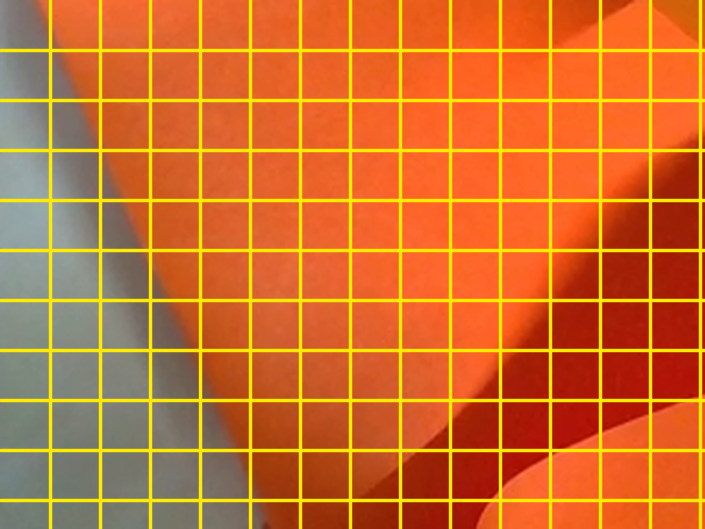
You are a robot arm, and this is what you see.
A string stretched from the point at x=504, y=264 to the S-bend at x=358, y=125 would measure 20 millimetres.
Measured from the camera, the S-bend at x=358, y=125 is 90 millimetres away.
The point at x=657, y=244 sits 101 millimetres from the camera.
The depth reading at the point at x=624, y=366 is 100 millimetres.
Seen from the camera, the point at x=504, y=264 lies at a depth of 96 millimetres.
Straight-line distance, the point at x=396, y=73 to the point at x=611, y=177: 26 millimetres.
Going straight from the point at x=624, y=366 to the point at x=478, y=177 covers 26 millimetres.
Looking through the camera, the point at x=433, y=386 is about 94 millimetres away.
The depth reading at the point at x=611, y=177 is 99 millimetres.
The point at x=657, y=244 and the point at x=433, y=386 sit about 29 millimetres from each other.
